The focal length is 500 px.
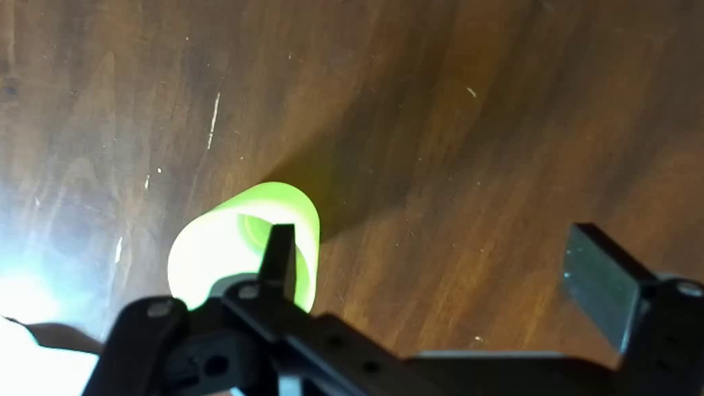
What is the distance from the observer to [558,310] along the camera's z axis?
1.109ft

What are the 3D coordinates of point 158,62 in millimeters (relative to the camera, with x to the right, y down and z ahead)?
(-121, -85, 308)

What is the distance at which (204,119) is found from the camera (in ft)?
1.041

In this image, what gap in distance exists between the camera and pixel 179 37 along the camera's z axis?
0.302 meters

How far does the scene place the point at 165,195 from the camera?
33.7cm

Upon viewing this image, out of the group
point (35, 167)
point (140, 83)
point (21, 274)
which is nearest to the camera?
point (140, 83)

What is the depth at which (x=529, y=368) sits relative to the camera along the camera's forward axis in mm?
95

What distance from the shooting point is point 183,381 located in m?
0.111

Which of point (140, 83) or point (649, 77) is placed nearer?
point (649, 77)

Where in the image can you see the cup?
(218, 235)

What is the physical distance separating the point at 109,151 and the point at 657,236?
1.166ft

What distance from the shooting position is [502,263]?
33.1 centimetres

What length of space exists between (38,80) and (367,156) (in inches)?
8.60

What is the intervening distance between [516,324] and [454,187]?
10.6 centimetres

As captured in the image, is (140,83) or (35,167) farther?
(35,167)

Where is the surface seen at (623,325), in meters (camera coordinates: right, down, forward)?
(0.070, 0.033, 0.133)

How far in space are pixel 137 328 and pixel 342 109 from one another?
22.6 centimetres

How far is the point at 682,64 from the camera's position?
284mm
